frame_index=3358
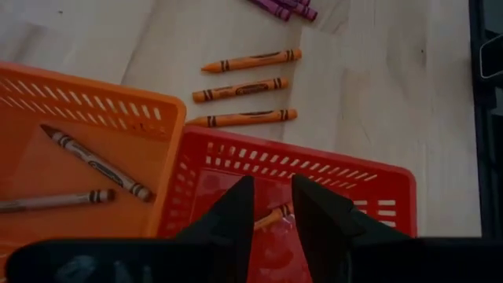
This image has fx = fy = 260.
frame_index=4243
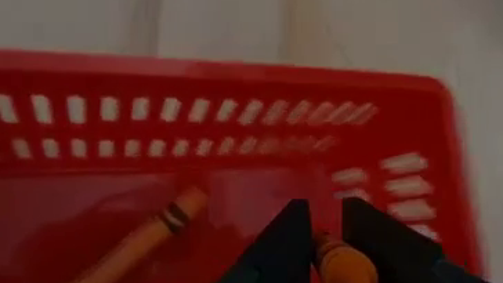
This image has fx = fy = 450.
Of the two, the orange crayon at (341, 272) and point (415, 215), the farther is point (415, 215).
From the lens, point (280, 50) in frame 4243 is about 18 centimeters away.
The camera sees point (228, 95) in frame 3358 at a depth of 22 centimeters.
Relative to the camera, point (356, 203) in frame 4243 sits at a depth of 10 centimeters.
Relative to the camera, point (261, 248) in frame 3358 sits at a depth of 19 centimeters.
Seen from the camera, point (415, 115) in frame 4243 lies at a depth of 13 centimeters.
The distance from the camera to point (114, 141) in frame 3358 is 19 centimeters.
